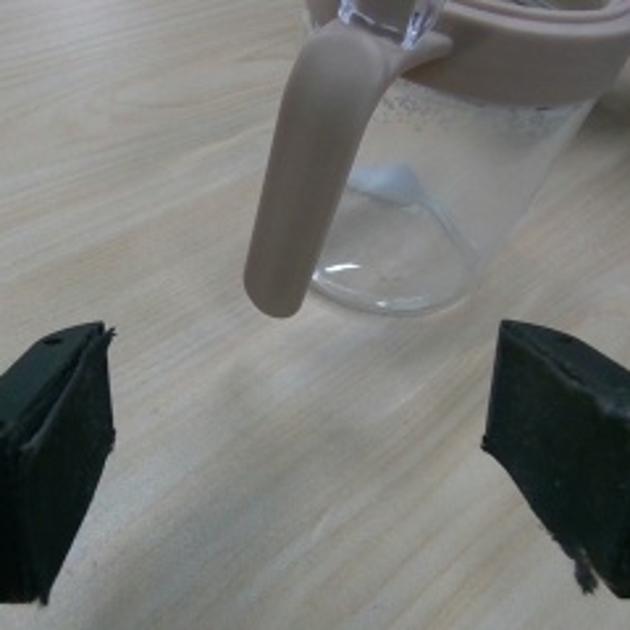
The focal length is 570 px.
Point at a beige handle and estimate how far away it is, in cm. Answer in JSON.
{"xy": [347, 66], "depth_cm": 10.5}
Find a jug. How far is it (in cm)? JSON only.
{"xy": [439, 93], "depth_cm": 12.2}
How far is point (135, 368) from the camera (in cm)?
15.9
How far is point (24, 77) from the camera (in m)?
0.24
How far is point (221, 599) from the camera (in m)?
0.12
